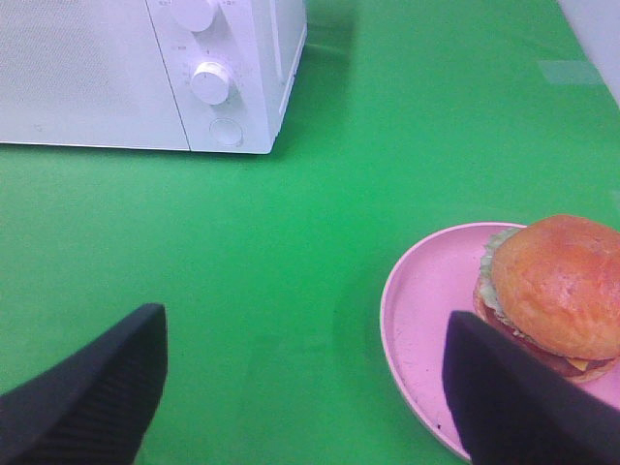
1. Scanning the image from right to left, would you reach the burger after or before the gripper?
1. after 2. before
2
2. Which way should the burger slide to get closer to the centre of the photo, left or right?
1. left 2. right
1
